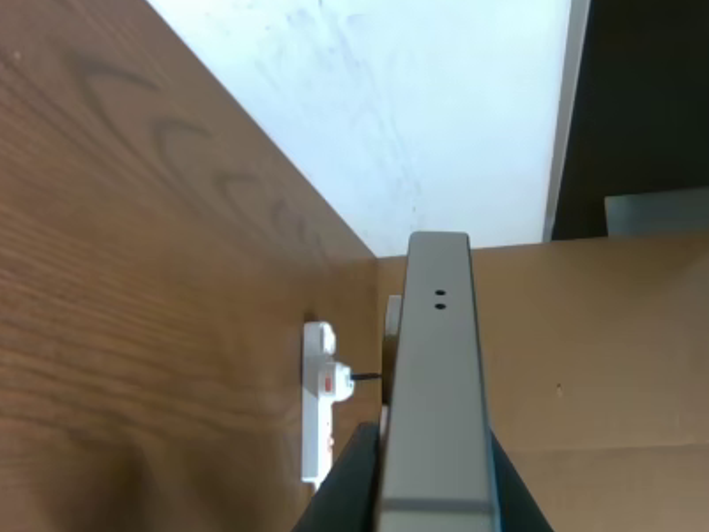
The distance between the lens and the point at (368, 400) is 1068 mm.
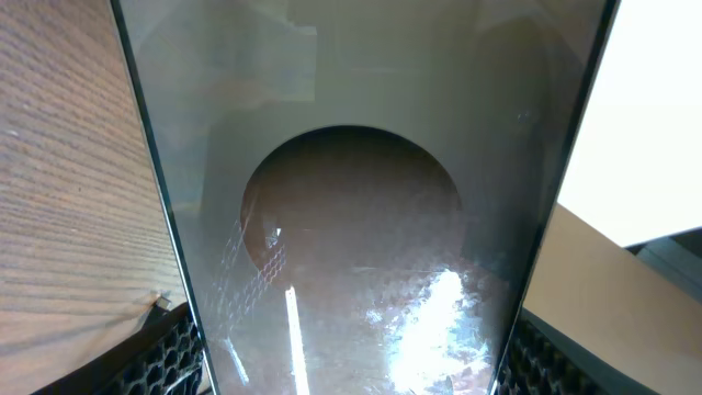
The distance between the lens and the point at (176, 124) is 67 mm.
